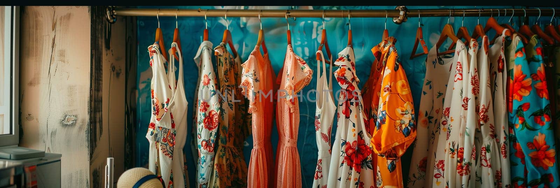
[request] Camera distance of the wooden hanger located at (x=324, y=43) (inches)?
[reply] roughly 65.9 inches
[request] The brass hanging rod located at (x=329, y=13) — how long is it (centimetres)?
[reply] roughly 197.1 centimetres
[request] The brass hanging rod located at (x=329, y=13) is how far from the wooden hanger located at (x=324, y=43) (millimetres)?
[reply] roughly 135 millimetres
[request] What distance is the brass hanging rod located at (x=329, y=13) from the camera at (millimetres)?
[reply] roughly 1631 millimetres
